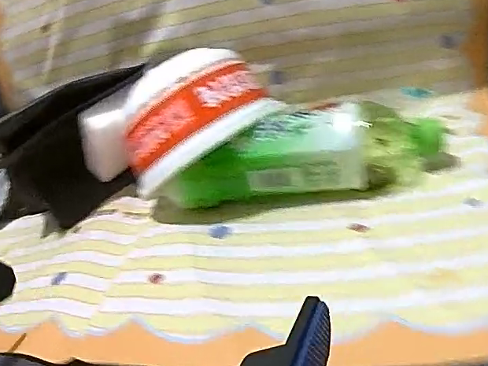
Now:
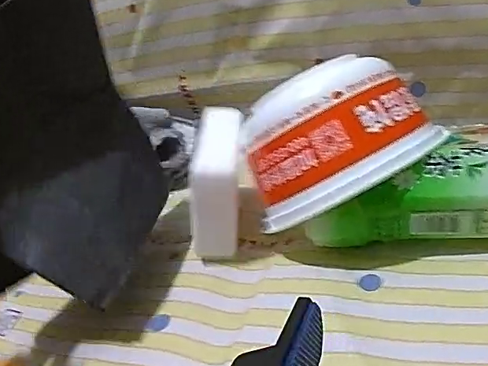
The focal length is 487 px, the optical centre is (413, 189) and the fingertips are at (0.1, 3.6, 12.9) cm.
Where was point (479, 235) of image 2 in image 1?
[314, 188]
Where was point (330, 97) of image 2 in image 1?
[178, 82]
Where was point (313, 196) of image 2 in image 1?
[167, 163]
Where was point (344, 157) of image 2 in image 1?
[187, 128]
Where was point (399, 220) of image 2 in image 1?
[239, 179]
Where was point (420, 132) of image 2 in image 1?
[254, 104]
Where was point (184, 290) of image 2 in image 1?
[79, 253]
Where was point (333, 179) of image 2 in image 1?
[180, 148]
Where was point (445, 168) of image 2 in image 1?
[273, 131]
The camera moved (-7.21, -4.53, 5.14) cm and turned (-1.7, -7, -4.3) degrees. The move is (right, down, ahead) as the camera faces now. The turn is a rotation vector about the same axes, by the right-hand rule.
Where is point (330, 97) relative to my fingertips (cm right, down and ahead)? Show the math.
In image 1: (178, 82)
Lens distortion: too large to triangulate
Depth by eye ≈ 27.6 cm
Right of the camera = (x − centre x) × depth / focal length = (330 − 413) × 27.6 / 487 = -4.7 cm
Down from the camera = (y − centre y) × depth / focal length = (97 − 189) × 27.6 / 487 = -5.2 cm
Offset = (right, down, depth) − fingertips = (-4.7, -5.2, 27.6) − (0.1, 3.6, 12.9) = (-4.8, -8.8, 14.7) cm
Is that point where the fingertips would close? no
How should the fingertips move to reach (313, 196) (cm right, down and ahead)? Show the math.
In image 1: (167, 163)
Lens distortion: too large to triangulate
Depth by eye ≈ 27.5 cm
Right of the camera = (x − centre x) × depth / focal length = (313 − 413) × 27.5 / 487 = -5.6 cm
Down from the camera = (y − centre y) × depth / focal length = (196 − 189) × 27.5 / 487 = 0.4 cm
Offset = (right, down, depth) − fingertips = (-5.6, 0.4, 27.5) − (0.1, 3.6, 12.9) = (-5.7, -3.2, 14.6) cm
Is that point where the fingertips would close? no
